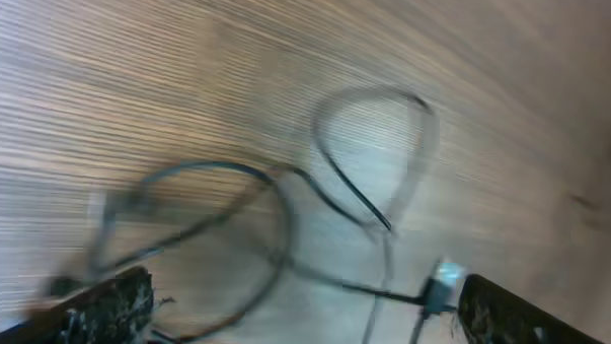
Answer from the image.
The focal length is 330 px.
In this picture, how far from the camera is pixel (x=66, y=156)? Give it in centimeters.
=> ~15.9cm
How far off is pixel (x=265, y=57) from whoever took this picture? Give it in centimeters.
=> ~19.2cm
Estimate depth: pixel (x=348, y=148). Give it in centimeters.
=> ~24.0cm
From the viewpoint of this shot, is pixel (x=431, y=280) under 20cm away? (Y/N)
=> N
Tell me the distance between the camera and pixel (x=69, y=14). Give it in centimeters.
=> ~14.5cm
What's the straight distance from pixel (x=66, y=156) over to pixel (x=136, y=115)? Give it in centimeters.
=> ~3.7cm
Is pixel (x=416, y=182) farther from the camera than pixel (x=136, y=115)? (Y/N)
=> Y
